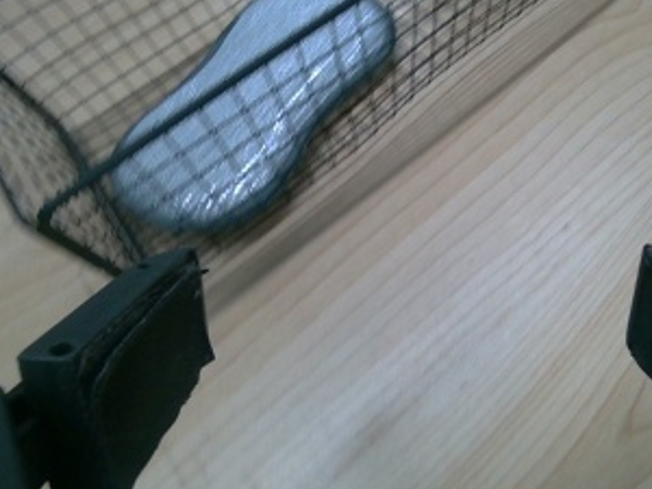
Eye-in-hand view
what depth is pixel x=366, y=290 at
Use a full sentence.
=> The image puts pixel x=366, y=290 at a depth of 20.2 cm.
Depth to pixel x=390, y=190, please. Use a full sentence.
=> From the lens, pixel x=390, y=190 is about 22.1 cm away.
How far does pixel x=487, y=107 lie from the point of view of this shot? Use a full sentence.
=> The range from the camera to pixel x=487, y=107 is 22.9 cm.
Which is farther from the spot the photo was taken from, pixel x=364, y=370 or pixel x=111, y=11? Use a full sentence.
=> Of the pair pixel x=364, y=370 and pixel x=111, y=11, the one farther out is pixel x=111, y=11.
